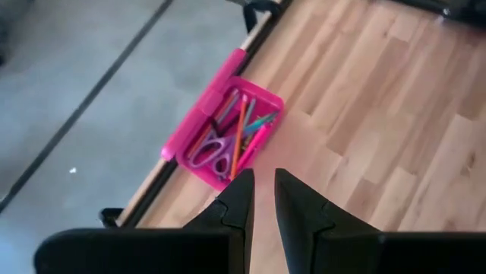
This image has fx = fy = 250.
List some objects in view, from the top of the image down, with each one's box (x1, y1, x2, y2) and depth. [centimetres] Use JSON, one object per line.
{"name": "pink pencil case", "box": [161, 49, 284, 190], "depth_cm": 37.7}
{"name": "teal pen", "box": [245, 112, 278, 134], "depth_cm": 50.2}
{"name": "pink marker", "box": [237, 124, 270, 171], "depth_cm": 49.3}
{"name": "black metal clamp", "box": [99, 208, 124, 228], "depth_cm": 48.0}

